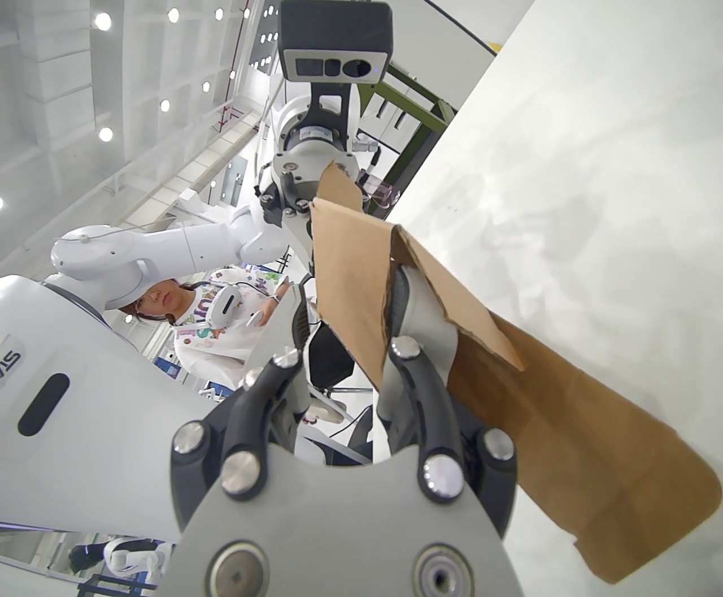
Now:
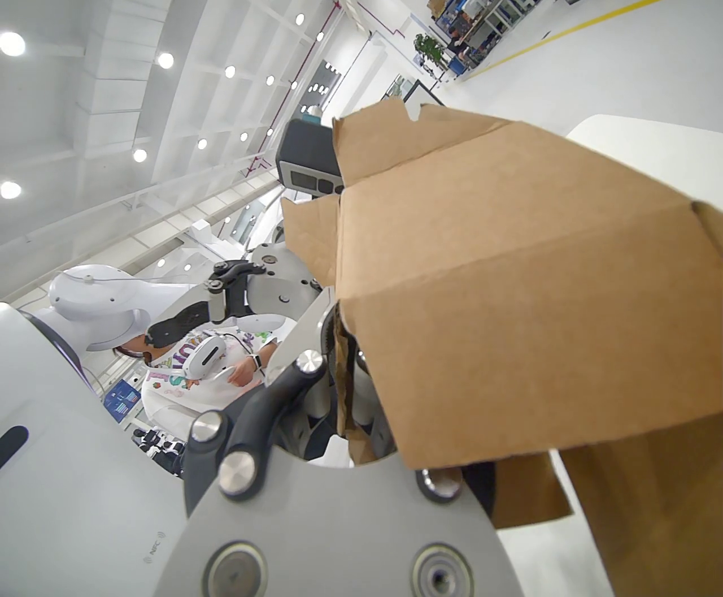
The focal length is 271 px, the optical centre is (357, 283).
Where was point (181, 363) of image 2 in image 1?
[202, 317]
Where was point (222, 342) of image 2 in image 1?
[236, 291]
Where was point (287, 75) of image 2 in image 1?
[237, 3]
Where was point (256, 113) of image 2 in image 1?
[213, 56]
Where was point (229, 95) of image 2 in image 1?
[179, 43]
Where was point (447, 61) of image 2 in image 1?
out of view
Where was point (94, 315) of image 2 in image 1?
[101, 272]
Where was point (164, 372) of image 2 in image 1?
[190, 328]
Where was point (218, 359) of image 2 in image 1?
[237, 307]
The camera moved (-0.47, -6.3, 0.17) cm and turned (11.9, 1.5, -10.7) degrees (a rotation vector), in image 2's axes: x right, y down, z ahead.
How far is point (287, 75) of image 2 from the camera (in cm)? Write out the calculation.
Match in image 1: (237, 3)
Lens distortion: too large to triangulate
Depth ~ 558.4 cm
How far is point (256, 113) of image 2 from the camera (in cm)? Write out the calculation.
Match in image 1: (213, 56)
Lens distortion: too large to triangulate
Depth ~ 573.5 cm
